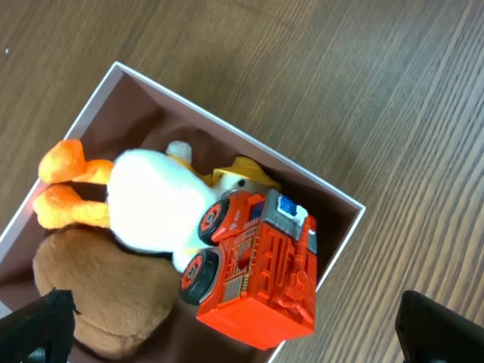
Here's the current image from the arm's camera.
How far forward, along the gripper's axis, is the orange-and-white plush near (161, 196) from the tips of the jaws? Around 14.1cm to go.
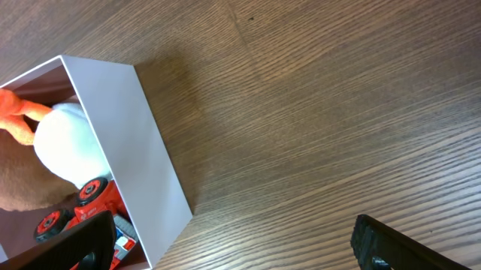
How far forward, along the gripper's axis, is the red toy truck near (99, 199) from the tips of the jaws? Around 10.8cm to go.
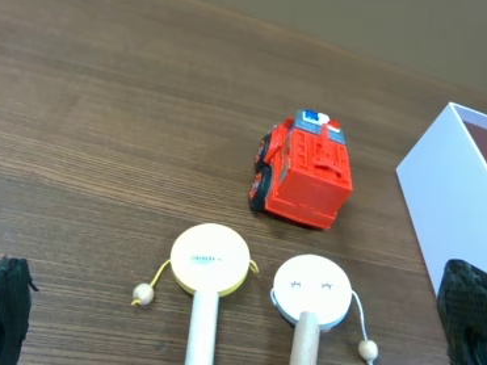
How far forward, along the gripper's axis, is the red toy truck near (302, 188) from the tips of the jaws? Around 17.0cm to go.
